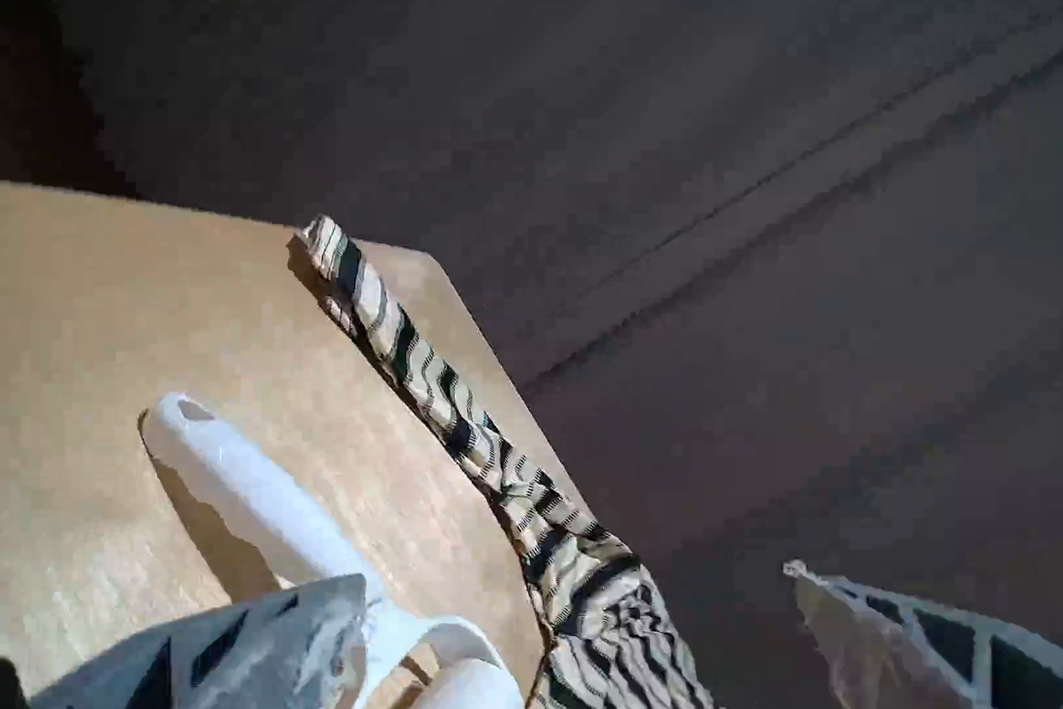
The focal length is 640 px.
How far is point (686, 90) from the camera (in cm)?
106.7
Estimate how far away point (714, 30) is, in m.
1.045
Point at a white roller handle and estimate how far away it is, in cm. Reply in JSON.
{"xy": [220, 465], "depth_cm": 20.8}
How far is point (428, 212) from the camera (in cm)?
116.8
